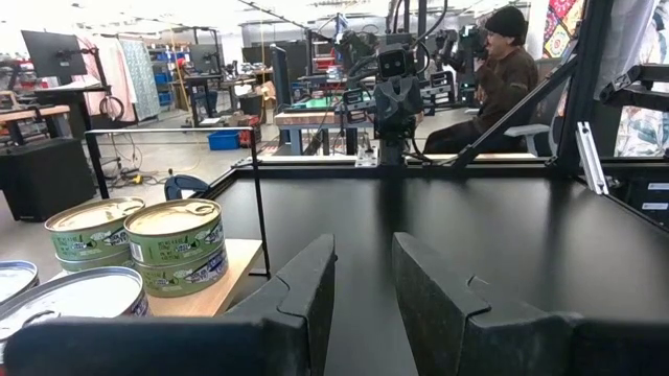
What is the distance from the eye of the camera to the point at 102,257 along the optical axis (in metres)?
0.32

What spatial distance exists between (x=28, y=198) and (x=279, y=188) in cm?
327.4

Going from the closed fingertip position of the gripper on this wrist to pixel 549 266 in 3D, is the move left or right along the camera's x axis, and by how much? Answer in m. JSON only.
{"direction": "right", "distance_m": 0.243}

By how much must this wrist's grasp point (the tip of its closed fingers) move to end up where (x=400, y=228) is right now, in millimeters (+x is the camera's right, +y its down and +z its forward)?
(87, 37, 405)

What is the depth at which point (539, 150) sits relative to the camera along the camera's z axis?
775 mm

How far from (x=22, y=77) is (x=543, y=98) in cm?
448.6

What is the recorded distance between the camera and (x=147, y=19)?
12.952 feet

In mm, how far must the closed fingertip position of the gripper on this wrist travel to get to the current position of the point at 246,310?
56

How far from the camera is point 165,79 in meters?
4.29

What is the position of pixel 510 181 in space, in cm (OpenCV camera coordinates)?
(35.0, -2.0, 68.0)

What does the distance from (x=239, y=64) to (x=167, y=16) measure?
986mm

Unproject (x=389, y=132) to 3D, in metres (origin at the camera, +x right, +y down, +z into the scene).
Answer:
(0.110, -0.124, 0.715)

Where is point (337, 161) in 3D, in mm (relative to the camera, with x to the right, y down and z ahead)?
(0, -70, 801)

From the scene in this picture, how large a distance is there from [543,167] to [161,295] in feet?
2.35

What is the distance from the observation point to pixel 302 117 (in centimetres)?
160.1

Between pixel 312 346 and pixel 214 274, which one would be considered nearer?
pixel 312 346

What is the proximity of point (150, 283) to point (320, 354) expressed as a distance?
0.30 m

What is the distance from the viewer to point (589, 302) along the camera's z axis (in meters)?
0.34

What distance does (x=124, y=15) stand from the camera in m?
3.88

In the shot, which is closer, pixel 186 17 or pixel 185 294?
pixel 185 294

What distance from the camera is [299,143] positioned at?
1.83 metres

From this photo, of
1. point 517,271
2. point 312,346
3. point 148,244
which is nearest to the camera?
point 312,346

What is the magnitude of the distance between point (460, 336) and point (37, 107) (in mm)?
4307

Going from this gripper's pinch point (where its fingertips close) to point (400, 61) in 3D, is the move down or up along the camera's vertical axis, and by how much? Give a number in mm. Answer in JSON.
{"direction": "up", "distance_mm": 233}

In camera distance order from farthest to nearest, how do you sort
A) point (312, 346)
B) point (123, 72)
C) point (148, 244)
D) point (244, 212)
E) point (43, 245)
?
point (123, 72), point (43, 245), point (244, 212), point (148, 244), point (312, 346)

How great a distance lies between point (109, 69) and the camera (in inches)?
145.07

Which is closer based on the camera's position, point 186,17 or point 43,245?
point 43,245
